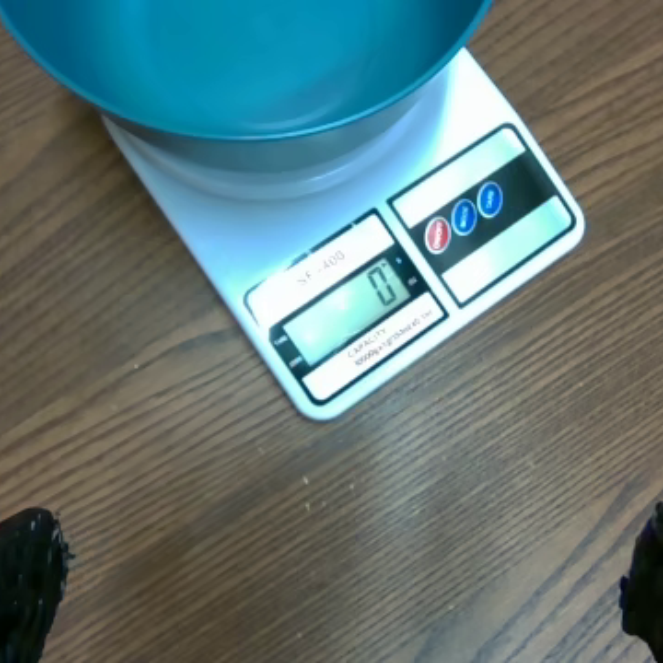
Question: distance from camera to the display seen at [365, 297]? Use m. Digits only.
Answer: 0.248

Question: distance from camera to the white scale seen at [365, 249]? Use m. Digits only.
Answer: 0.249

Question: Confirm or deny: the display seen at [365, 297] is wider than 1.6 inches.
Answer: nope

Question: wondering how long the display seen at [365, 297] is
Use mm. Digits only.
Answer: 50

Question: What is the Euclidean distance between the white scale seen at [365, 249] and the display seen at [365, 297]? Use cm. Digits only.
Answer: 2.0

